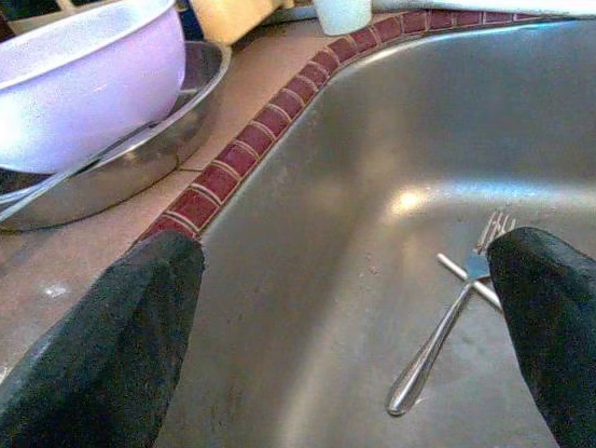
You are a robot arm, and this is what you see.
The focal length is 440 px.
Can you estimate how far the fork at pixel (447,314) is from pixel (86,140)? Round it.
approximately 0.24 meters
What's the depth to the fork at pixel (447,314)? Round it.
approximately 0.30 meters
Please compare pixel (86,140) and pixel (372,30) and say which is nearer to the camera.
pixel (86,140)
What's the distance to pixel (137,193) from the camera position? Round it.
approximately 0.22 meters
Pixel (293,362) is how far from the camera? Round it.
approximately 0.28 meters
Is pixel (281,280) or pixel (582,372) the nearer one?
pixel (582,372)
Say the depth of pixel (480,330). Round it.
approximately 0.28 meters
